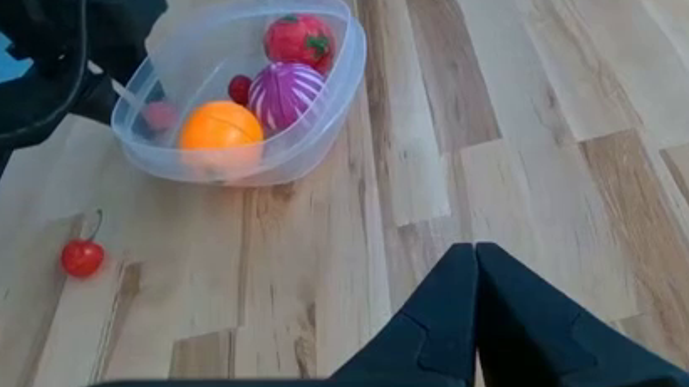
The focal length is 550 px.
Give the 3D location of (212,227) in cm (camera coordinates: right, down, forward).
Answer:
(-8.7, 2.2, 38.5)

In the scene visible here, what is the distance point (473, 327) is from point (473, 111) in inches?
12.67

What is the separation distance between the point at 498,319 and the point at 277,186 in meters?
0.316

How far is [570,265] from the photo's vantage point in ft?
0.939

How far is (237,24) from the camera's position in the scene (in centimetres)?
44.3

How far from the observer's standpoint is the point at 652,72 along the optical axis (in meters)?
0.345

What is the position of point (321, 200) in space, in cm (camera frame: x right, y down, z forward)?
(-1.4, 0.4, 36.9)

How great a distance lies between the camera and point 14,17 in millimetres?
324

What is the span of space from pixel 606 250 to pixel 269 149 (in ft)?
0.673

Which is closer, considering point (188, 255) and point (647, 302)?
point (647, 302)

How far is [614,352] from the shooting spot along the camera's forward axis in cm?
6.1

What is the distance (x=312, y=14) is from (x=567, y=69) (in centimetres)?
19.2

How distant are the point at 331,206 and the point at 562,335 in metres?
0.300

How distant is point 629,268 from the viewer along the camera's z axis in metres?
0.274

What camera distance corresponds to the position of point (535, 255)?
29.6 centimetres

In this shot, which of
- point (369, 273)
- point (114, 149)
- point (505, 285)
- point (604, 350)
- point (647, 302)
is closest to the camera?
point (604, 350)

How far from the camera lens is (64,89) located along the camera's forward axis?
0.340m

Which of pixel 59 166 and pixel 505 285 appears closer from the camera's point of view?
pixel 505 285

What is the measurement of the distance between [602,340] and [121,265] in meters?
0.371

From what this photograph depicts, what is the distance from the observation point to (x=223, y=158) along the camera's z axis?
34.4 centimetres

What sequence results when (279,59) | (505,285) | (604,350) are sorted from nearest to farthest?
(604,350), (505,285), (279,59)

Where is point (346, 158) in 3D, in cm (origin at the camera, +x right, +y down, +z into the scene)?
(0.2, -2.5, 38.5)

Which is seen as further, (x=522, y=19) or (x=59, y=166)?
(x=59, y=166)
